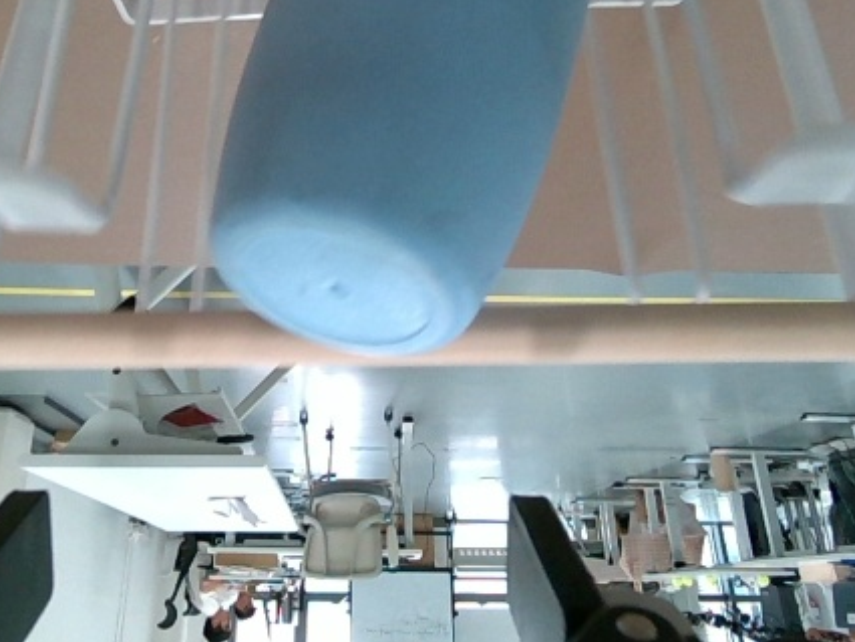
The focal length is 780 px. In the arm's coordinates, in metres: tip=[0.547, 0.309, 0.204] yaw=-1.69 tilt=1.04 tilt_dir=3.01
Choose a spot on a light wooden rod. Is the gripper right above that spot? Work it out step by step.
Light wooden rod: pixel (648, 335)
Spot straight below the gripper: (289, 352)
Gap right in the picture ≈ 0.084 m
Gap up in the picture ≈ -0.001 m
Picture right, in the arm's axes = (cos(yaw), sin(yaw)) = (cos(-1.69), sin(-1.69)) = (-0.119, -0.993)
Picture up, in the arm's axes = (-sin(yaw), cos(yaw)) = (0.993, -0.119)
Move = gap right × picture right + gap up × picture up = 0.084 × (-0.119, -0.993) + (-0.001) × (0.993, -0.119) = (-0.011, -0.083) m
Target = tip + move = (0.547, 0.309) + (-0.011, -0.083) = (0.536, 0.226) m
Distance to move = √((-0.011)² + (-0.083)²) = 0.084 m
Lined up (within 0.02 m)? 0.084 ≥ 0.02, so no
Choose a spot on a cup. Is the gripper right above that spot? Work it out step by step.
Cup: pixel (397, 93)
Spot straight below the gripper: (289, 352)
Gap right in the picture ≈ 0.021 m
Gap up in the picture ≈ 0.064 m
Picture right, in the arm's axes = (cos(yaw), sin(yaw)) = (cos(-1.69), sin(-1.69)) = (-0.119, -0.993)
Picture up, in the arm's axes = (-sin(yaw), cos(yaw)) = (0.993, -0.119)
Move = gap right × picture right + gap up × picture up = 0.021 × (-0.119, -0.993) + 0.064 × (0.993, -0.119) = (0.061, -0.028) m
Target = tip + move = (0.547, 0.309) + (0.061, -0.028) = (0.608, 0.281) m
Distance to move = √(0.061² + (-0.028)²) = 0.067 m
Lined up (within 0.02 m)? 0.067 ≥ 0.02, so no
